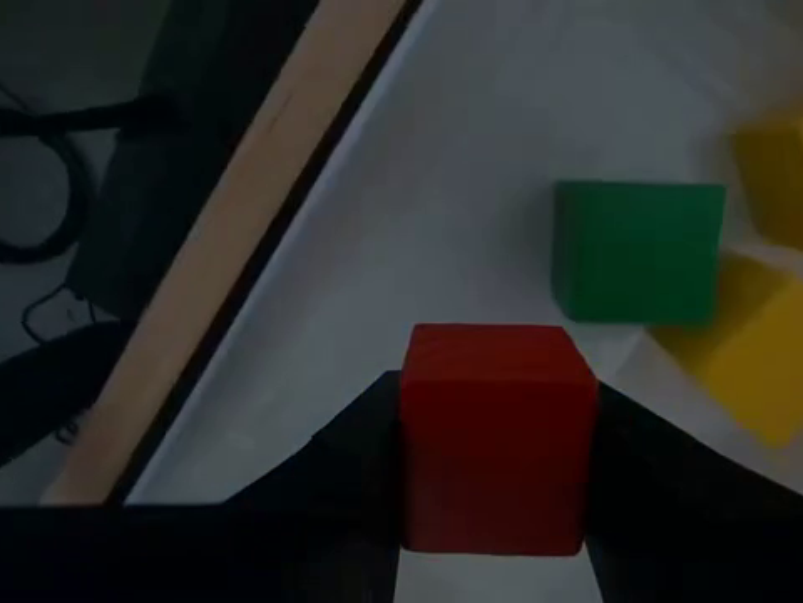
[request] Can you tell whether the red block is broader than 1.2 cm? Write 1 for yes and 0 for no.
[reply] 1
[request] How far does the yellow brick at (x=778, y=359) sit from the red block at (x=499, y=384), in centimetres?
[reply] 7.3 cm
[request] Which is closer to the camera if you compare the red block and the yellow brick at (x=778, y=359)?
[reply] the red block
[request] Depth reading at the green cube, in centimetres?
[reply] 10.5 cm
